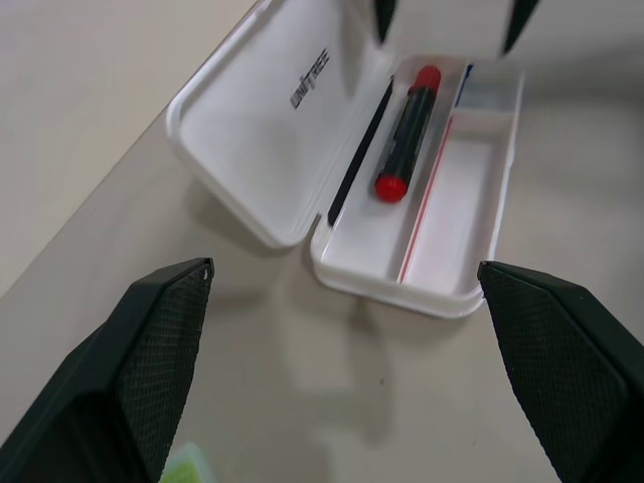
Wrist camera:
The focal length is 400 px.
Query: which one is more distant the surface at (595, 309) or the surface at (323, 114)
(A) the surface at (323, 114)
(B) the surface at (595, 309)
Result: (A)
Query: Measure how far the red marker at (406, 134) and the surface at (601, 311) are from each other.
(A) 49.3 cm
(B) 31.4 cm
(C) 20.0 cm
(D) 12.7 cm
Result: (C)
Query: Give me the range from the camera to the surface at (601, 311).
(A) 4.2 cm
(B) 2.6 cm
(C) 6.9 cm
Result: (C)
Query: camera to the red marker at (406, 134) distance pls
(A) 42.5 cm
(B) 14.9 cm
(C) 25.2 cm
Result: (C)
Query: What distance separates the surface at (430, 81) from the camera?
(A) 28.0 cm
(B) 43.5 cm
(C) 105.4 cm
(D) 67.8 cm
Result: (A)
